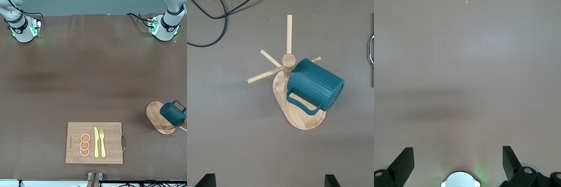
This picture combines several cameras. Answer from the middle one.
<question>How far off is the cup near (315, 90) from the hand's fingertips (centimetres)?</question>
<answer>Roughly 23.8 cm.</answer>
